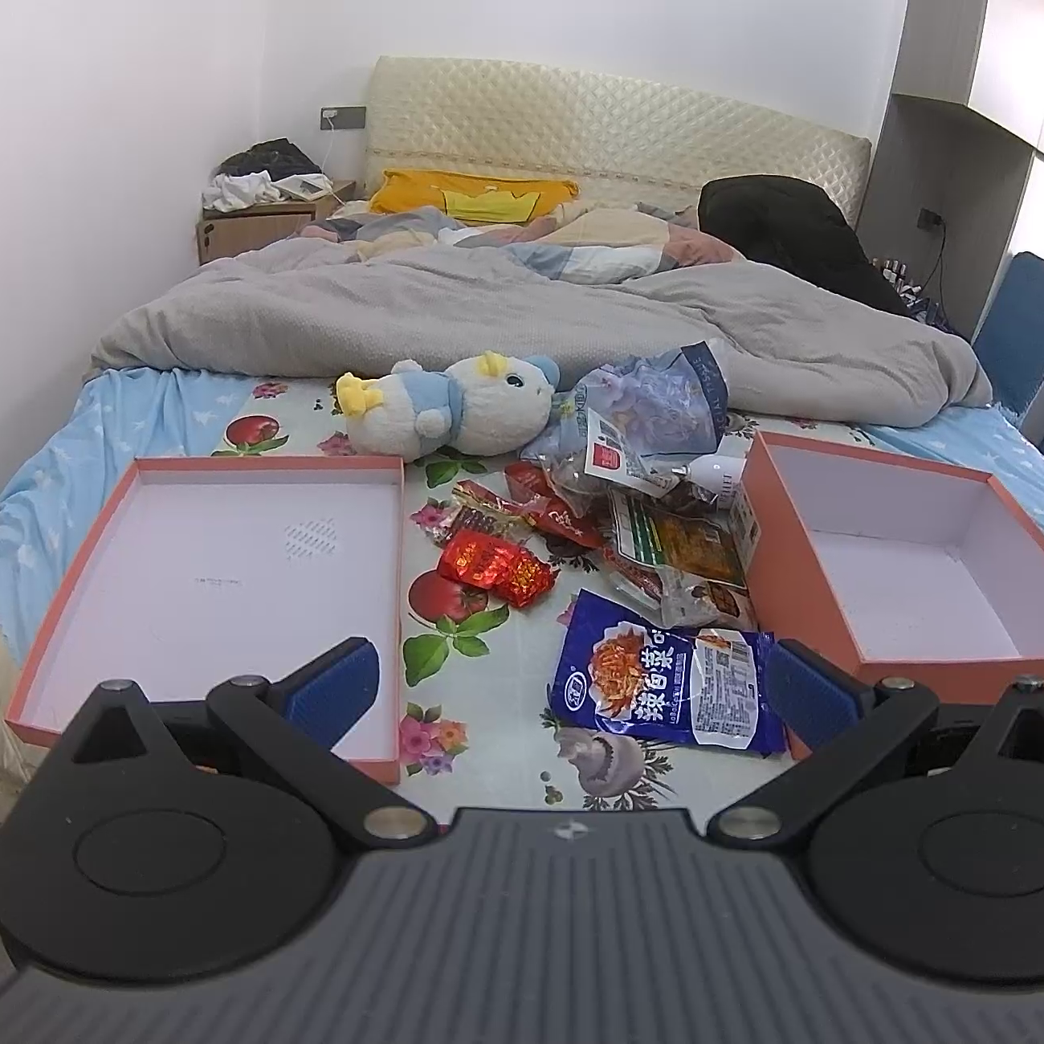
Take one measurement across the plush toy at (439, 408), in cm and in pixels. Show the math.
True span ≈ 22.9 cm
Edge pixels: (345, 419), (551, 397)
Span in the image = √((551 − 345)² + (419 − 397)²) = 207 px
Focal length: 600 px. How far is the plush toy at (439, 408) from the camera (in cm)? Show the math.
Depth = focal length × true span / span in the image = 600 × 22.9 / 207 = 66.4 cm
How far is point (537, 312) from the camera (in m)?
0.869
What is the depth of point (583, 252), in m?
1.154
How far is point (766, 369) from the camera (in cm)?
85.5
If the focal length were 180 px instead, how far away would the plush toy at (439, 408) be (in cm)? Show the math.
Depth = focal length × true span / span in the image = 180 × 22.9 / 207 = 19.9 cm
